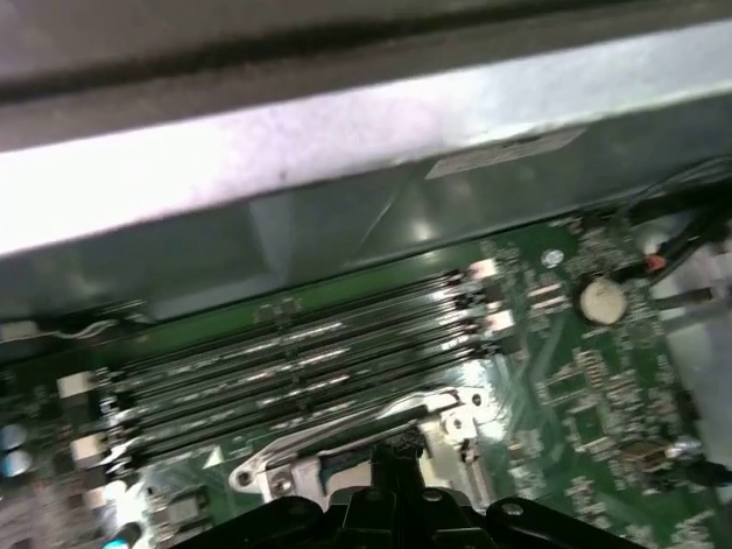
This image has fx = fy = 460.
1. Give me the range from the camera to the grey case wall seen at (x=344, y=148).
35 millimeters.
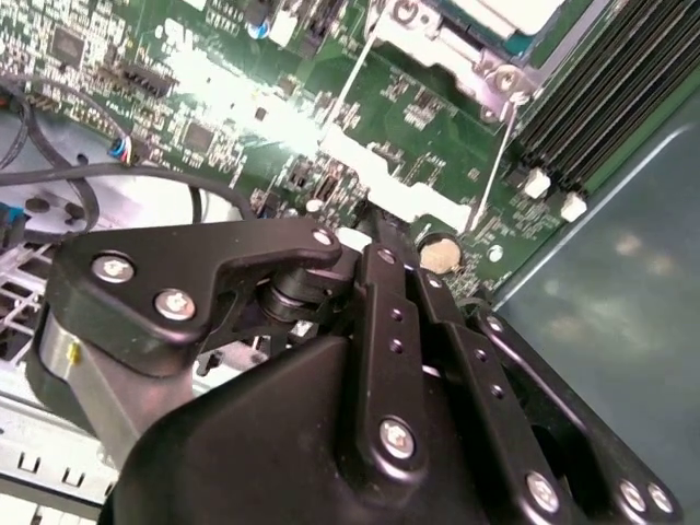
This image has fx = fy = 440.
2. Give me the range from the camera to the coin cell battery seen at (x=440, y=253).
210 millimeters.
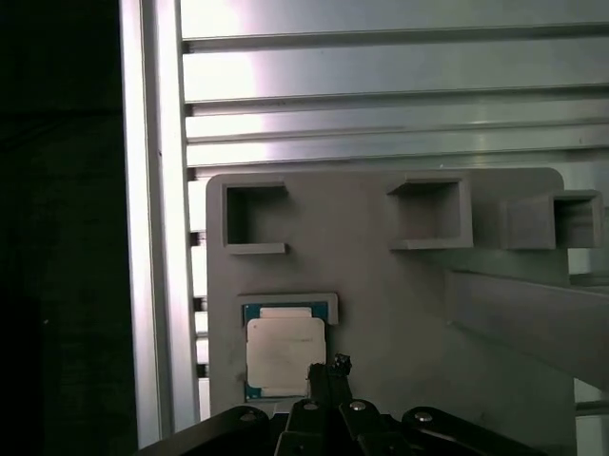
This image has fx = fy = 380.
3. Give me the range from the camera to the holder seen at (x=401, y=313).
224 millimeters.
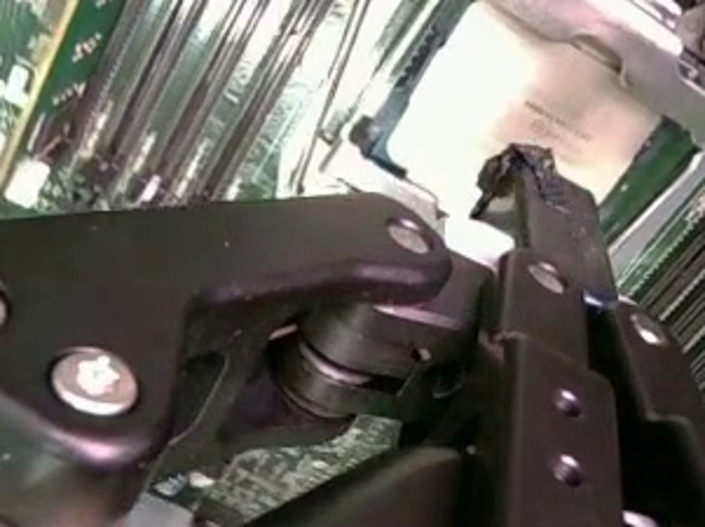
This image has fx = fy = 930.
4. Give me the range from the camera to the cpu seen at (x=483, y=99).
178 millimeters.
